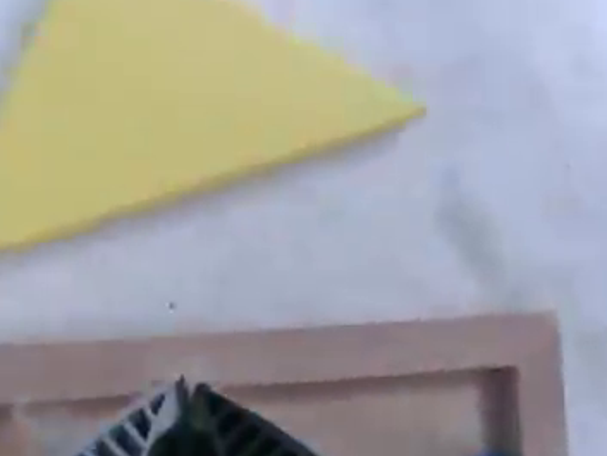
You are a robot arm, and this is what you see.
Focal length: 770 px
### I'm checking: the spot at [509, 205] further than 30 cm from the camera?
no

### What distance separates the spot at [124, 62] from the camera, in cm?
roughly 13 cm

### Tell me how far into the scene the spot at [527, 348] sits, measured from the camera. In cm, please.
roughly 15 cm

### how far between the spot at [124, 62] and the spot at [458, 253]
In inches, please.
roughly 3 in

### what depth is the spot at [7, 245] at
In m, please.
roughly 0.13 m

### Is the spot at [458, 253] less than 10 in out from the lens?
yes

